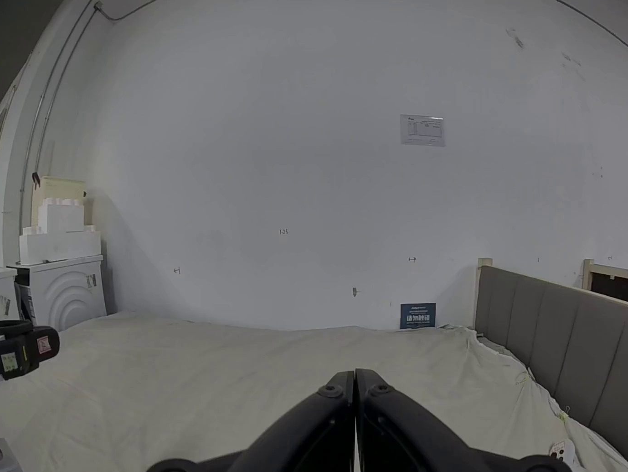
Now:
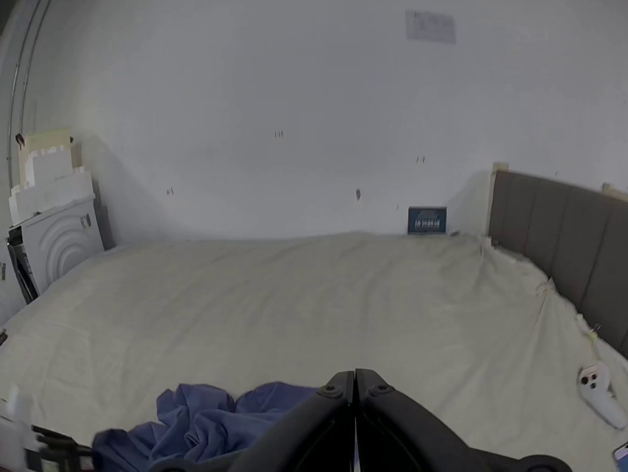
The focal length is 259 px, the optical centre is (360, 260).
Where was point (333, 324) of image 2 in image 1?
hidden
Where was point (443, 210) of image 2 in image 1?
[433, 305]
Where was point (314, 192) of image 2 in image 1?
[314, 288]
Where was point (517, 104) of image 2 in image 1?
[500, 200]
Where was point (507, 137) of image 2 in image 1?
[490, 233]
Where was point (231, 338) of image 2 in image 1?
[244, 426]
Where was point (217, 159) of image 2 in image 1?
[225, 248]
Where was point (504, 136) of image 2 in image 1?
[488, 232]
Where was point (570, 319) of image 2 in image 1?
[545, 403]
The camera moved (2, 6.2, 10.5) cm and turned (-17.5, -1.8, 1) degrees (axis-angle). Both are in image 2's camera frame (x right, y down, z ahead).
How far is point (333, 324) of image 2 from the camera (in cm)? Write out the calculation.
Match in image 1: hidden, so can't triangulate
Depth by eye ≈ 53.2 cm
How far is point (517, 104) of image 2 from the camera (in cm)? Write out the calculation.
Match in image 1: (500, 200)
Lens distortion: too large to triangulate
Depth by eye ≈ 91.8 cm
